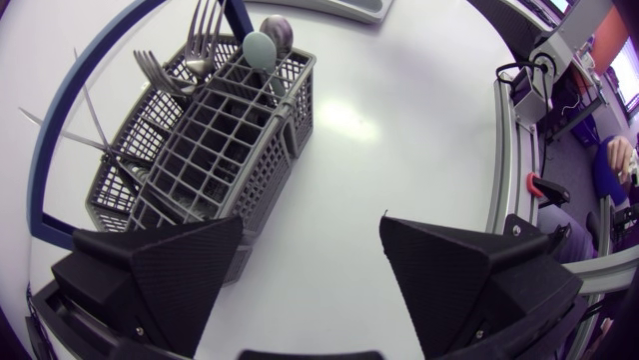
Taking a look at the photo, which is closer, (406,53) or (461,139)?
(461,139)

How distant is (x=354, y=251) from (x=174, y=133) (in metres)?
0.210

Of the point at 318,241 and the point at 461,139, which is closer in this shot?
the point at 318,241

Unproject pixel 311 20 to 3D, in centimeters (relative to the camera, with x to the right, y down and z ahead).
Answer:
(0.2, -27.1, 37.0)

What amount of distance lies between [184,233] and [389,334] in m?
0.254

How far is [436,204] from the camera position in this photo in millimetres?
245

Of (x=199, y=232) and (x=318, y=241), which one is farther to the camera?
(x=318, y=241)

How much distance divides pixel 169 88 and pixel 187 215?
0.088m

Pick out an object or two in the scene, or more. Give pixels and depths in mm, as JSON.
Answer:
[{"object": "basket", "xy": [211, 131], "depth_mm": 159}]

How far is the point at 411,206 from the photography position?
0.246 m

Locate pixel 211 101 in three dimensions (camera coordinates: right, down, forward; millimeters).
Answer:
(-79, -49, 164)

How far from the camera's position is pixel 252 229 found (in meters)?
0.205

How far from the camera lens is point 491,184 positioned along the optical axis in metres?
0.249

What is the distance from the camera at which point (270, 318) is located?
0.676 feet

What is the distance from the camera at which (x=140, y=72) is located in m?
0.350

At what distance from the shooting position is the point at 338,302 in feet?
0.693

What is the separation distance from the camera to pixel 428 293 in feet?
0.200

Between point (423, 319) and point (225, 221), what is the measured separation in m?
0.088
